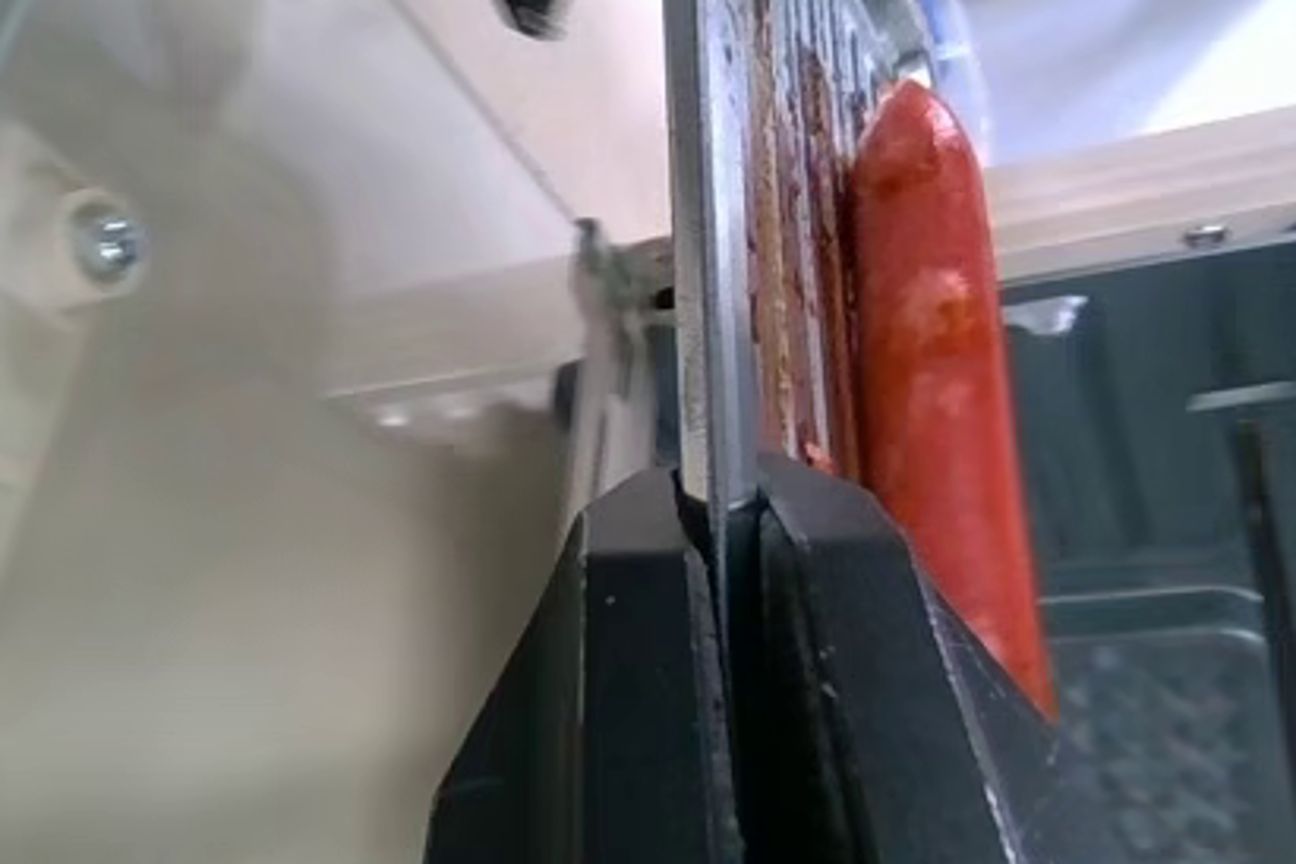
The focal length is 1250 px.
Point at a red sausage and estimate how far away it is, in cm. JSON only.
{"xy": [941, 449], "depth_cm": 14.0}
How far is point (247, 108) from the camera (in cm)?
25.8
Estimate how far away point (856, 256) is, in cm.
15.3
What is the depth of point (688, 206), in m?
0.09
